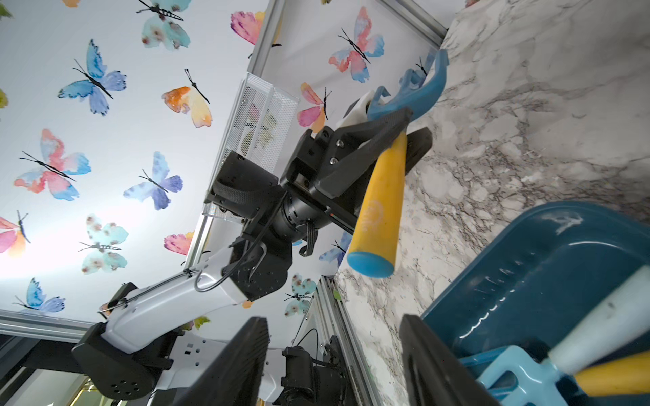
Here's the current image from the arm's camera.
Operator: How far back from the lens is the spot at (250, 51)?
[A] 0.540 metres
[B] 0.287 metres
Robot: A
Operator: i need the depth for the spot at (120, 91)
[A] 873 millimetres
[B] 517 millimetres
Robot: B
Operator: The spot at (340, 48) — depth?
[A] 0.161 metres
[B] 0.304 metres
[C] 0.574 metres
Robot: C
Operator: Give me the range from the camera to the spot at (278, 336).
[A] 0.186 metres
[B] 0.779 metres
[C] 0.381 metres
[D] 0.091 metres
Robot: B
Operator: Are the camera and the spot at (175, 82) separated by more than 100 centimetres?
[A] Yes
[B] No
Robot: B
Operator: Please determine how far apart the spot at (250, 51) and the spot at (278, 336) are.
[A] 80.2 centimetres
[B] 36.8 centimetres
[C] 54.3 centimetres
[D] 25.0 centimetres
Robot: A
